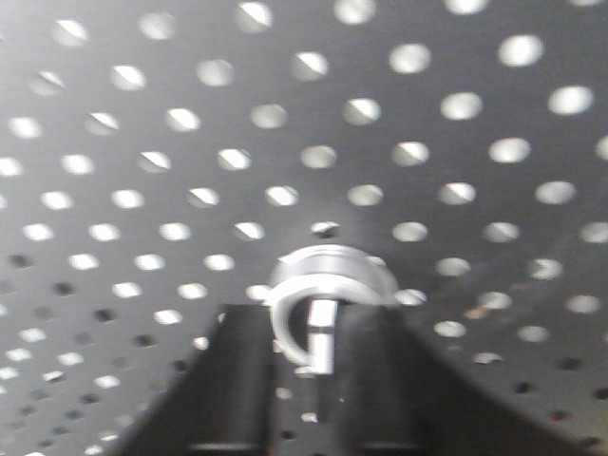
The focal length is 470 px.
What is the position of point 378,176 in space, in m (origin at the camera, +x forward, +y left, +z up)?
(0.124, -0.020, 0.010)

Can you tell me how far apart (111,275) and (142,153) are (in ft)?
0.150

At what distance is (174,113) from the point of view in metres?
0.126

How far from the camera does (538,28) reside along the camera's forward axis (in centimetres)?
10.4

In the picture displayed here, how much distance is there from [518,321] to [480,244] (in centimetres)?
2.9

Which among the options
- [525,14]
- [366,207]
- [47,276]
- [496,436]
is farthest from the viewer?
[47,276]

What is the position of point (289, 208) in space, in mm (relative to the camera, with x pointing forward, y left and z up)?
(129, 4, 1)

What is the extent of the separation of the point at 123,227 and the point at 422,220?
0.089m

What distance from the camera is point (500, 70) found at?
10.9 cm

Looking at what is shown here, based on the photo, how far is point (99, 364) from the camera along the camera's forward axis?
175 millimetres

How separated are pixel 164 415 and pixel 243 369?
0.016 meters

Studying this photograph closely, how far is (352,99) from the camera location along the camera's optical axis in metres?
0.117

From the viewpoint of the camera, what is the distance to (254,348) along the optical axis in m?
0.087

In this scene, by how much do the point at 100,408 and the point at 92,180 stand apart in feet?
0.333

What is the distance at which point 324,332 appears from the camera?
119mm

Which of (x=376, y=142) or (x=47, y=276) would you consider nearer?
(x=376, y=142)

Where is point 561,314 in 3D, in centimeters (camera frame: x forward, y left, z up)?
(13.6, -7.4, -2.9)

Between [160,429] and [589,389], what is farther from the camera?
[589,389]

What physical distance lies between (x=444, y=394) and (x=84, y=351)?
14.6cm

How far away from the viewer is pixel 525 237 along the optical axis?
127 millimetres

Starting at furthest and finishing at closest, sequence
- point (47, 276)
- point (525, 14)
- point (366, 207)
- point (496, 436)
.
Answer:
point (47, 276), point (366, 207), point (525, 14), point (496, 436)

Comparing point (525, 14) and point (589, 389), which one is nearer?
point (525, 14)

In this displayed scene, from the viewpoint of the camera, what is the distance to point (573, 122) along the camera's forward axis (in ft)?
0.357
